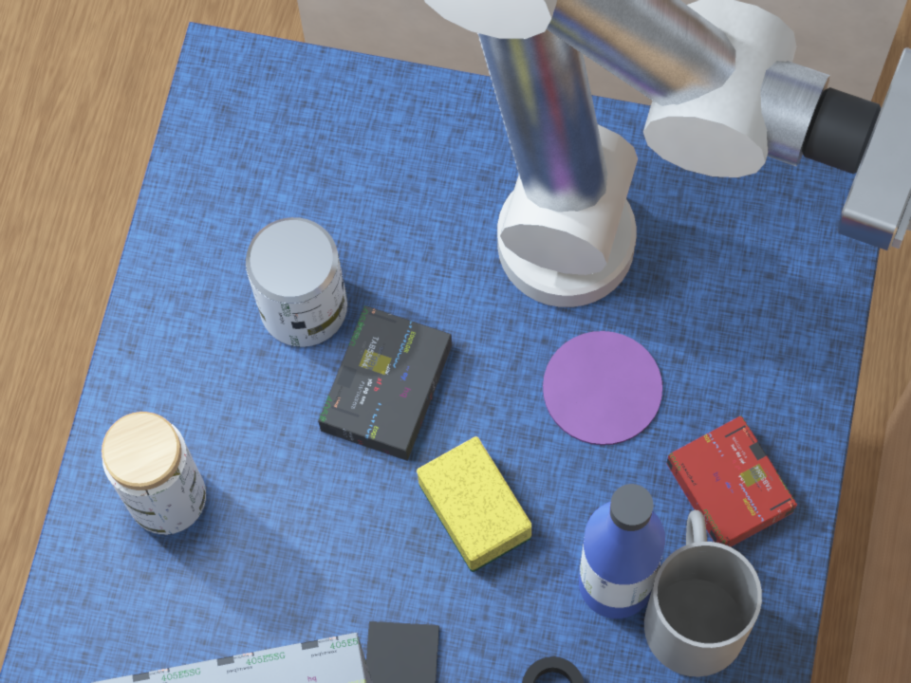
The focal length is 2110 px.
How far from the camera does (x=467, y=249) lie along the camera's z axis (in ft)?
5.899

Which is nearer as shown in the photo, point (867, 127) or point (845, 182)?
point (867, 127)

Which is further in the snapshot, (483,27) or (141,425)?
(141,425)

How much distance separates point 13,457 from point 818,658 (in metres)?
0.969

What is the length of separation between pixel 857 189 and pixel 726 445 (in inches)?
12.43

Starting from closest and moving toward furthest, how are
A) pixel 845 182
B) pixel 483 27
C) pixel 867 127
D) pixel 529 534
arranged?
pixel 483 27 < pixel 867 127 < pixel 529 534 < pixel 845 182

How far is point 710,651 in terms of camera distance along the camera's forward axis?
1576mm

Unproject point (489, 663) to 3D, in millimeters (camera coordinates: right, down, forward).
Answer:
(27, 256, 1676)

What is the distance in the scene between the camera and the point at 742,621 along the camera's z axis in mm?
1678

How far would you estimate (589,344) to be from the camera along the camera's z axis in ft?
5.780

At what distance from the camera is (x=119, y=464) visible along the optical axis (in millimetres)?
1594

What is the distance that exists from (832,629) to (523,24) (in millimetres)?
1246

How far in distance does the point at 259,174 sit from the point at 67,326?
0.802 meters

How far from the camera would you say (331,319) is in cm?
173.8

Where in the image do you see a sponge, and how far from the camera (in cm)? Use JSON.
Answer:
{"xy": [474, 504], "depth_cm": 167.8}

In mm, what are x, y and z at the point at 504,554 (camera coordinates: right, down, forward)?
(39, 172, 1704)

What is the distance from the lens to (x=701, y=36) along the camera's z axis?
4.747ft

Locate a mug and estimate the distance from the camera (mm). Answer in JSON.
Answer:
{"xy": [701, 604], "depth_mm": 1684}

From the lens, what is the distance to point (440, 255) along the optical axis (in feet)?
5.895
